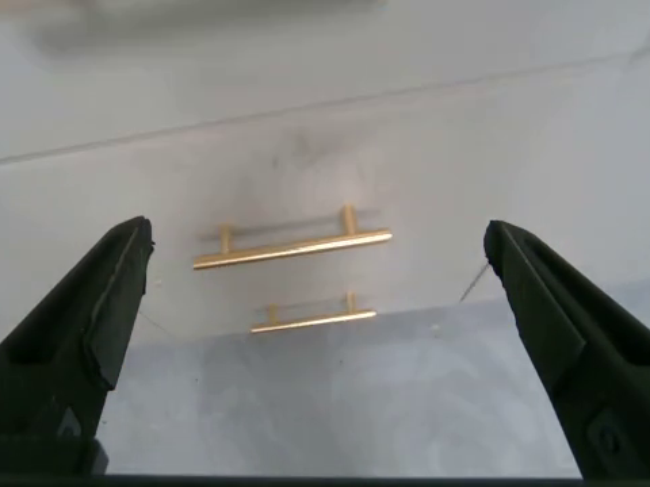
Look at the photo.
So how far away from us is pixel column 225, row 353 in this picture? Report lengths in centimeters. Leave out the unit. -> 75.3
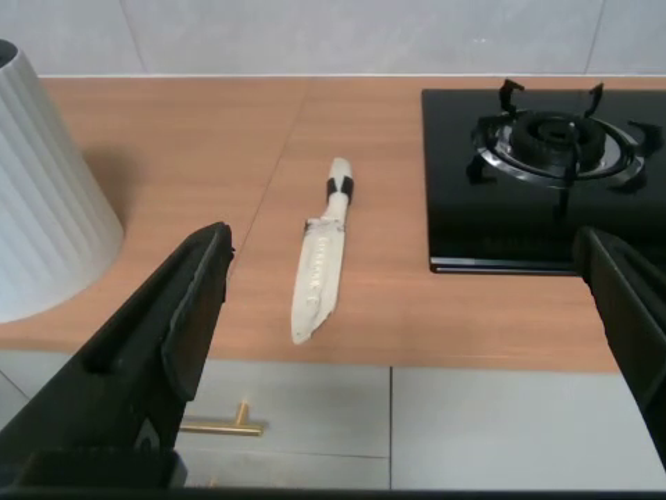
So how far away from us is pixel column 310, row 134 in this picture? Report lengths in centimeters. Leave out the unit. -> 64.7
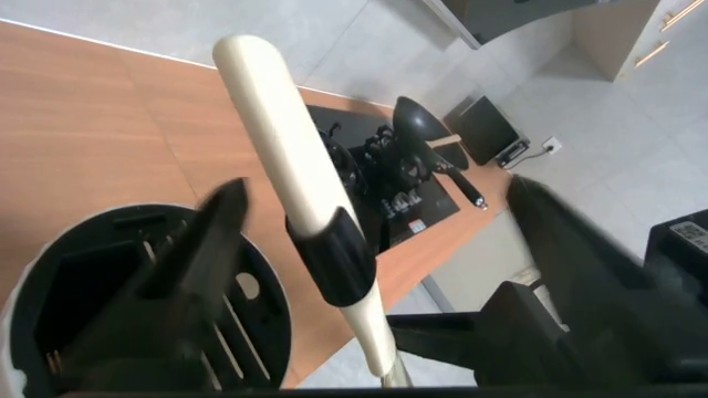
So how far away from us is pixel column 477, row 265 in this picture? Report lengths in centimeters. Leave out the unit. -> 210.7
